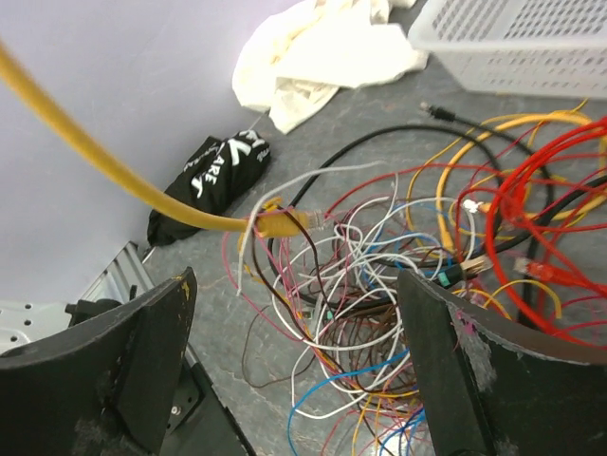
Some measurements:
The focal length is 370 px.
Measured from the camera, pixel 95,404 is 8 cm away.
Measured from the camera, the farther of pixel 23,272 and pixel 329,259 is pixel 23,272.
The camera sees pixel 429,397 at a depth of 12 cm.
The distance from the camera to pixel 121,358 is 9 cm.
From where the picture was taken, pixel 500,372 is about 7 cm away.
